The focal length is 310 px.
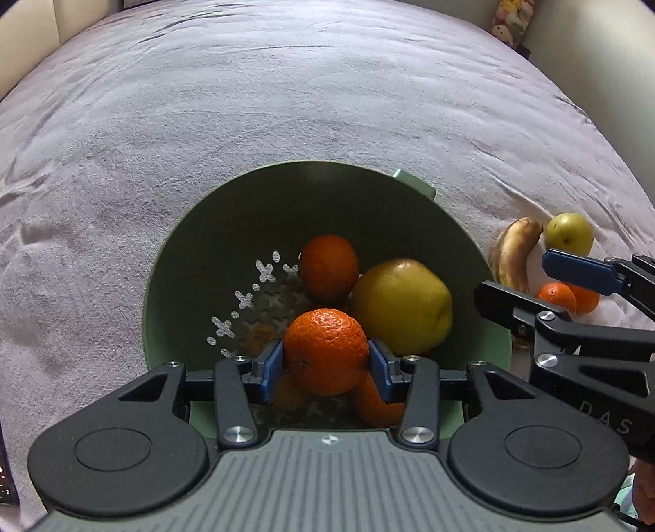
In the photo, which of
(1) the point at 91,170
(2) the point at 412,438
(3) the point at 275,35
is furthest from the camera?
(3) the point at 275,35

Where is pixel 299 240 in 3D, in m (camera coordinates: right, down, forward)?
(-0.022, -0.025, 0.228)

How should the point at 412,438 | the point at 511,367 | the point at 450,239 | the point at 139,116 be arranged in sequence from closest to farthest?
the point at 412,438
the point at 450,239
the point at 511,367
the point at 139,116

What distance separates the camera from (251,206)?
18.6 cm

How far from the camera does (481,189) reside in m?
0.311

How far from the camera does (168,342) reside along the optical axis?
0.135 metres

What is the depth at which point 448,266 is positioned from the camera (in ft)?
0.633

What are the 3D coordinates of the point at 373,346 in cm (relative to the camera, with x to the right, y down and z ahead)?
(2.0, 3.3, 13.6)

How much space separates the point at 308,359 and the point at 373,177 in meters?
0.123

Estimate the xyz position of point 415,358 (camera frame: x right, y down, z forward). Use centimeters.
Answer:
(3.2, 3.2, 10.8)

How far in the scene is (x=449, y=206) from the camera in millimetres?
291

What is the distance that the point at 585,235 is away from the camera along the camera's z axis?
0.798 feet

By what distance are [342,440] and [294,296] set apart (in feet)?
0.552

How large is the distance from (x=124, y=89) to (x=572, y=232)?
667 millimetres

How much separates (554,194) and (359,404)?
1.287 ft

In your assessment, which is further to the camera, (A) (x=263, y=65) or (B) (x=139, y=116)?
(A) (x=263, y=65)

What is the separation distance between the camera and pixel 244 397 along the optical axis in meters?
0.079

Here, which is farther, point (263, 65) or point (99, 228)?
point (263, 65)

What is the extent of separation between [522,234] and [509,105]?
416 millimetres

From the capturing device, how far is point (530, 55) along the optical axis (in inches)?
57.90

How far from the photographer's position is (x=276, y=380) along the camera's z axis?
0.118 metres

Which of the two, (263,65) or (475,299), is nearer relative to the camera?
(475,299)

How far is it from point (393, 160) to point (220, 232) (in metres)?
0.213
